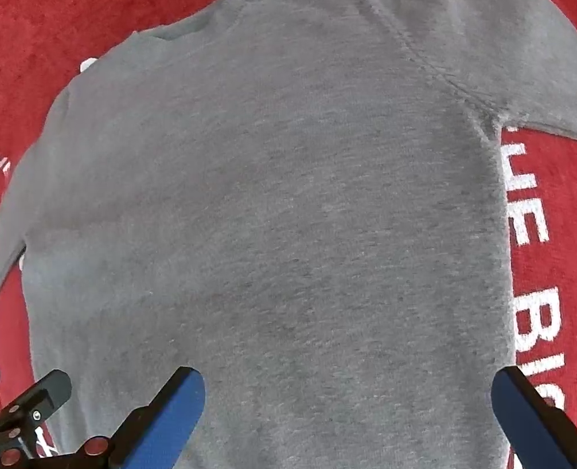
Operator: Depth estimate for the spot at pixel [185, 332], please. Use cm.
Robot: 20.5 cm.
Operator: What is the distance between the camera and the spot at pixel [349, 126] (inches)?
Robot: 7.9 in.
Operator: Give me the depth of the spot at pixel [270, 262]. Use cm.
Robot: 19.7 cm.
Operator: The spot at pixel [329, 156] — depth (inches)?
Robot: 7.9 in.
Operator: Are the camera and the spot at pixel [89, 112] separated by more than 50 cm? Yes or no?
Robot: No.
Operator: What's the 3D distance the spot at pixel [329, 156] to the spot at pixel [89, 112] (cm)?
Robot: 26.2 cm.
